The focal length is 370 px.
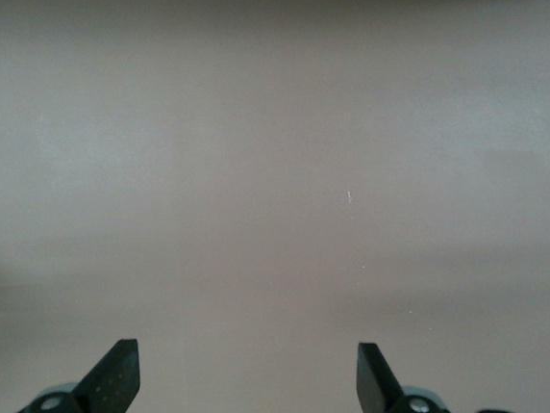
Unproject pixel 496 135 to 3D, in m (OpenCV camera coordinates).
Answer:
(0.328, -0.105, 0.547)

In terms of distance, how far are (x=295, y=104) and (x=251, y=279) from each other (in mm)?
268

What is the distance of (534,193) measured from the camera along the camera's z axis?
21.72 inches

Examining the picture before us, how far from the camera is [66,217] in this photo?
55.8cm

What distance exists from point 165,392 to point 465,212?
21.19 inches

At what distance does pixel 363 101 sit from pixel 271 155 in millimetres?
156

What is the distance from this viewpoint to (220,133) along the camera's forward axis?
55.0cm

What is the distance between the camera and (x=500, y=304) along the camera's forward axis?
1.845 feet

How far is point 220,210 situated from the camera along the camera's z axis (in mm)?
557

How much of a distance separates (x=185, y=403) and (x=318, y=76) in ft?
1.77

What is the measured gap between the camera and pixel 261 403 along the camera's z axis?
57.5 cm

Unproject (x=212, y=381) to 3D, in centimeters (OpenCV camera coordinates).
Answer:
(-9.7, 27.3, 57.3)

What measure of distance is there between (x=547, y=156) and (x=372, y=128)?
0.870 feet

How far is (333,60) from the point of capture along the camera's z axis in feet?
1.78

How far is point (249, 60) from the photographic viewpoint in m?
0.54

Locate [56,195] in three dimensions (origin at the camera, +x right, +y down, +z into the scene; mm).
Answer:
(-328, -16, 557)

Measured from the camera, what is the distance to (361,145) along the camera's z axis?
55.0cm

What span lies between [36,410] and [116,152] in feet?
1.65
